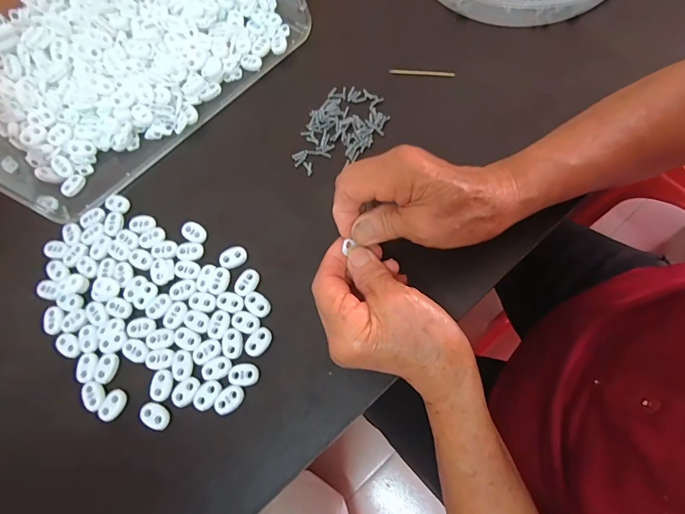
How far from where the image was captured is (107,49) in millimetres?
379

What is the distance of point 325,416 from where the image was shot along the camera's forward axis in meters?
0.283

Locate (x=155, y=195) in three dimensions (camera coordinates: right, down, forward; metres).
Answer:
(-0.167, -0.055, 0.365)

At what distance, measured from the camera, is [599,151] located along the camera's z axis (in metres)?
0.251

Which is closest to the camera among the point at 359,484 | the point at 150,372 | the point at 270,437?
the point at 270,437

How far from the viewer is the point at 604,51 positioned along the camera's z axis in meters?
0.368

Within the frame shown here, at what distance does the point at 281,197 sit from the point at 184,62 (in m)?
0.166

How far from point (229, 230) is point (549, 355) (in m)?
0.334

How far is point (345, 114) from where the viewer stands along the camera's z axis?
1.191 feet

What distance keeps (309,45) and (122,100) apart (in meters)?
0.182

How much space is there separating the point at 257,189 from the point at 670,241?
3.589ft

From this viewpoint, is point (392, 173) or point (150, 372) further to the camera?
point (150, 372)

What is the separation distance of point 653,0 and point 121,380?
1.825ft

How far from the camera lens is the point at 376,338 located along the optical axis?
0.224m

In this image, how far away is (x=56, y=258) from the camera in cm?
35.7

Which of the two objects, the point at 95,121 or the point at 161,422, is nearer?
the point at 161,422

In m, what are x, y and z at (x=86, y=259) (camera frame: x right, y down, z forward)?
(-0.220, 0.003, 0.352)

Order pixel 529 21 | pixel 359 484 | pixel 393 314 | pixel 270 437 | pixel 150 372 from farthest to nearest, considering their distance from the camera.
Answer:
pixel 359 484 > pixel 529 21 > pixel 150 372 > pixel 270 437 > pixel 393 314

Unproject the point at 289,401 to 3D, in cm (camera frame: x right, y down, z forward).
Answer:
(-3.8, 10.5, 29.1)

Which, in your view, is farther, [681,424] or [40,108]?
[40,108]

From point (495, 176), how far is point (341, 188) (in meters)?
0.098

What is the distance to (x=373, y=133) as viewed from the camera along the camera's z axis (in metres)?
0.353

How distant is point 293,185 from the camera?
0.346m
